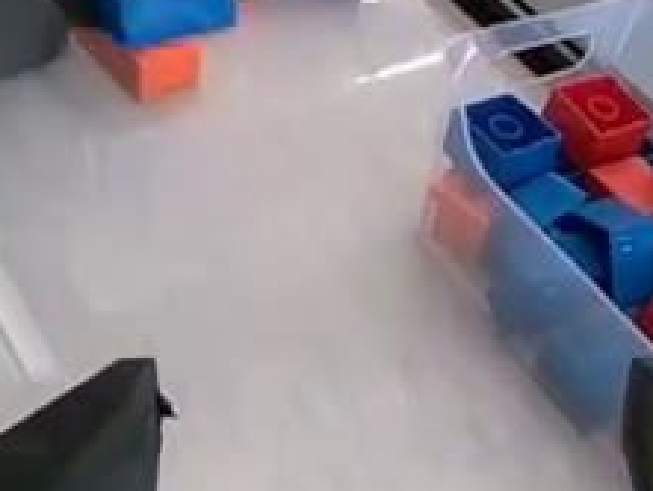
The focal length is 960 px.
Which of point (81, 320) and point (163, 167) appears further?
point (163, 167)

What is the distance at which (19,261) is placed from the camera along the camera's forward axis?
0.352 m

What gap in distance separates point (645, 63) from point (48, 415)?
0.382 metres

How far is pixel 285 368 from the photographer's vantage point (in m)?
0.340

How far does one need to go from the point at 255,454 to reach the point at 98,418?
232 mm

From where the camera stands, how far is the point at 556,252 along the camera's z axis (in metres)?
0.325

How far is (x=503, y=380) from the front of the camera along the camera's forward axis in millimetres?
355

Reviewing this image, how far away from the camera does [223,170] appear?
40.8cm

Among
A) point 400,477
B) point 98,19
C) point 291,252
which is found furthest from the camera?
point 291,252

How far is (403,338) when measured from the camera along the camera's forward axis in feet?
1.180

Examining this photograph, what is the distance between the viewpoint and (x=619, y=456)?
333mm

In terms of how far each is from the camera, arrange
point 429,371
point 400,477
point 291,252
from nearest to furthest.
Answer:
point 400,477, point 429,371, point 291,252

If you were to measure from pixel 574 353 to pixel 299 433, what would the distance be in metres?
0.098

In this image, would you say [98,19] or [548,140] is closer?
[98,19]

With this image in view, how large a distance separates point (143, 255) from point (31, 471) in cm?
29.4

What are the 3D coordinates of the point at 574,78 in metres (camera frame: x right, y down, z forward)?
(0.104, -0.070, 0.408)

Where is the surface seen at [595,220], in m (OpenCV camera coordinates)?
(0.097, -0.009, 0.352)

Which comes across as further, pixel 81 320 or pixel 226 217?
pixel 226 217

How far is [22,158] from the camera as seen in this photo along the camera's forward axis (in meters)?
0.392

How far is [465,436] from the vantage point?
13.12 inches

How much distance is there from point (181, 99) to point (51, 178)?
0.079m

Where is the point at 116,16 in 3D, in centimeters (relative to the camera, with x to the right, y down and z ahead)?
(-5.5, -6.0, 25.0)
